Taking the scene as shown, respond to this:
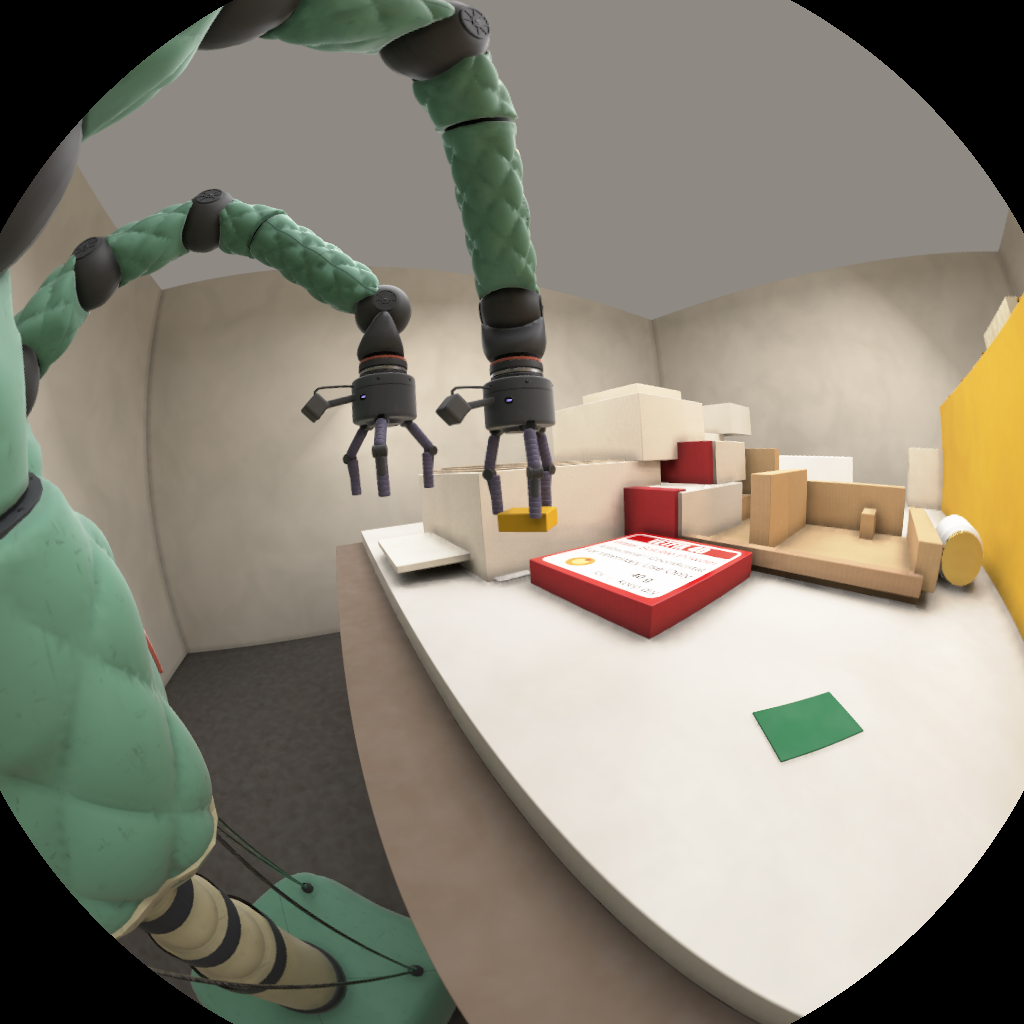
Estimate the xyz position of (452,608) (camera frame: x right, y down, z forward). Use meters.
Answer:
(-0.101, 0.164, 0.575)

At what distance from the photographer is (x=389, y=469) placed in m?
2.114

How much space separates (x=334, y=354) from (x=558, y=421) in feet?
5.251

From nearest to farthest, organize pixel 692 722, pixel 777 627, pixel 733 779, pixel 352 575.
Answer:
pixel 733 779
pixel 692 722
pixel 777 627
pixel 352 575

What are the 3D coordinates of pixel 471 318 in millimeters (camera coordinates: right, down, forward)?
(-292, -1393, 2258)

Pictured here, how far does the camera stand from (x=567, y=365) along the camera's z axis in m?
2.684

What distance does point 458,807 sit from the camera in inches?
9.02

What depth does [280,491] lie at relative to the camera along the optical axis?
70.59 inches

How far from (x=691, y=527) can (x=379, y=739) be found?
0.745 metres

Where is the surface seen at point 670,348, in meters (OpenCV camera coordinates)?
(1.601, -1.652, 3.040)

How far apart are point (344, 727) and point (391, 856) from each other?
129.2 cm

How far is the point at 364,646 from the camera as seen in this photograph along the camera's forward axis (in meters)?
0.535

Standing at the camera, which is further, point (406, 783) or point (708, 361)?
point (708, 361)

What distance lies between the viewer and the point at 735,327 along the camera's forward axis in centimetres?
235.8

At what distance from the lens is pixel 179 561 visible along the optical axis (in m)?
1.472

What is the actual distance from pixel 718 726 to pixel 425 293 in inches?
103.75

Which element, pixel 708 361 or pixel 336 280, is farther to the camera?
pixel 708 361

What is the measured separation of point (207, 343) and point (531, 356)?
7.720 feet

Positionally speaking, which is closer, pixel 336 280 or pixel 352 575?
pixel 336 280

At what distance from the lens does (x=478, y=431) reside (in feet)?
7.802

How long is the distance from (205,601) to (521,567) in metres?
2.170

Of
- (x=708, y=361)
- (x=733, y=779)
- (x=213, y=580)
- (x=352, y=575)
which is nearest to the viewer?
(x=733, y=779)

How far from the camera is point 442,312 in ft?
7.061
